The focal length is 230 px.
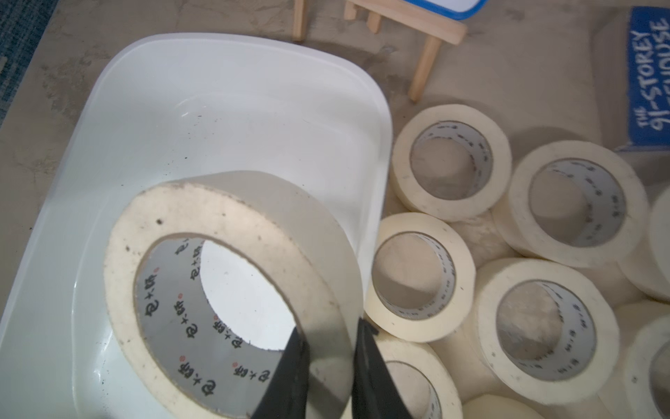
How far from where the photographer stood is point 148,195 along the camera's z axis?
0.080 metres

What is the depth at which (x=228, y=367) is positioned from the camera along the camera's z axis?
117 mm

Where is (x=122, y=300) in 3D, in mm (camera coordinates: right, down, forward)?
(-86, 36, 97)

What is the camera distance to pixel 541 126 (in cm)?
27.4

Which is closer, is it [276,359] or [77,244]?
[276,359]

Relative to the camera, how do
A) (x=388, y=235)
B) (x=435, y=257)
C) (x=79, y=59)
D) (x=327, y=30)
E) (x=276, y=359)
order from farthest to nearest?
(x=79, y=59), (x=327, y=30), (x=435, y=257), (x=388, y=235), (x=276, y=359)

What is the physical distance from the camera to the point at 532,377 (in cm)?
21.3

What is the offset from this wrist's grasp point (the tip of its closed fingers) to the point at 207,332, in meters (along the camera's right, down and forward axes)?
(-0.066, 0.011, 0.029)

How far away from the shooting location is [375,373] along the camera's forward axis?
0.226ft

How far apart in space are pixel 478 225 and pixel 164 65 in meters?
0.423

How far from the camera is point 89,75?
389 mm

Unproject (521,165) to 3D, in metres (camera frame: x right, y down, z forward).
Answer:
(0.193, -0.040, 0.238)

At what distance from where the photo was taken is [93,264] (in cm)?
28.7

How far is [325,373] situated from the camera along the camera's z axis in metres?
0.077

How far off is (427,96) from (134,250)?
323mm

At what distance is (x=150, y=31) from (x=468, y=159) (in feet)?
1.692

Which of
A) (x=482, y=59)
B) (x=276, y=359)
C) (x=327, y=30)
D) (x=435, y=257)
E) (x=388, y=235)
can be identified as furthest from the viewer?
(x=327, y=30)

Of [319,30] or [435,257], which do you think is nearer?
[435,257]

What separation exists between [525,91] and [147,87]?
47.3 cm

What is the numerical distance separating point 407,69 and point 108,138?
386 mm

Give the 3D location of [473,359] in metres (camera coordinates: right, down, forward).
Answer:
(0.153, 0.153, 0.253)

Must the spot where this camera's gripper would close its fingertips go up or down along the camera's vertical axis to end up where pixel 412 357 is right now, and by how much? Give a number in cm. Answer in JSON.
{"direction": "down", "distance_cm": 8.7}

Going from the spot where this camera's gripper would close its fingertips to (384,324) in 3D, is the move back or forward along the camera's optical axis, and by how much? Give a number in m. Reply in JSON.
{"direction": "forward", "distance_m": 0.144}

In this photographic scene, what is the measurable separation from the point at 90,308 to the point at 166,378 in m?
0.301

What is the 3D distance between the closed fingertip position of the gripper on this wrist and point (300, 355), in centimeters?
2.3

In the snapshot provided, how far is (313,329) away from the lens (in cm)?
7.4
